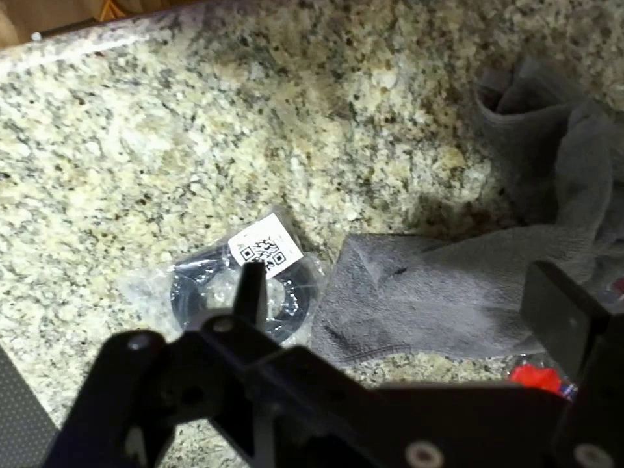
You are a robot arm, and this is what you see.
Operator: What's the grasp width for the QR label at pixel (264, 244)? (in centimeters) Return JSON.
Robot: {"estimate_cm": 4.9}
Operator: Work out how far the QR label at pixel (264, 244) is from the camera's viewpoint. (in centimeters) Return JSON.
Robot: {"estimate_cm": 41.7}
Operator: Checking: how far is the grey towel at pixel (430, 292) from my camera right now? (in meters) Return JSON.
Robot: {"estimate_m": 0.383}
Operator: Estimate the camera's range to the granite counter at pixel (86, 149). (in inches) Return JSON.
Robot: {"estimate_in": 15.6}
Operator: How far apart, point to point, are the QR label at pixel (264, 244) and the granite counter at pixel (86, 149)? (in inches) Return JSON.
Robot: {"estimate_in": 6.6}
